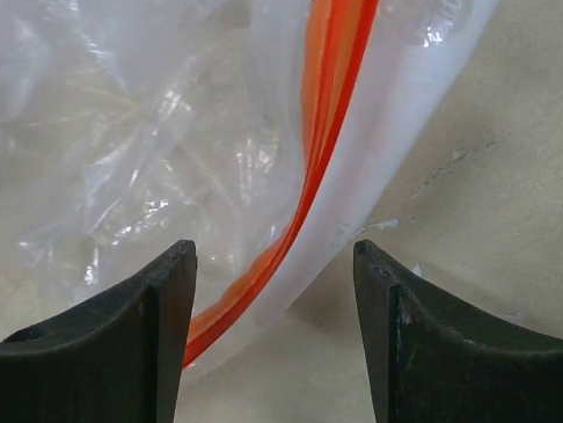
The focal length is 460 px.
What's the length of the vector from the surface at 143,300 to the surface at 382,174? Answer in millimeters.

About 67mm.

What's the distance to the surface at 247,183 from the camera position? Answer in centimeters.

About 19.6cm.

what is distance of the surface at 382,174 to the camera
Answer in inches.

About 4.7in.

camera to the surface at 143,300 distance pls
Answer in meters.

About 0.095m.

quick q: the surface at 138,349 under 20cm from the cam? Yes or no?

Yes.

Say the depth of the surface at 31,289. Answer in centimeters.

About 23.1cm.

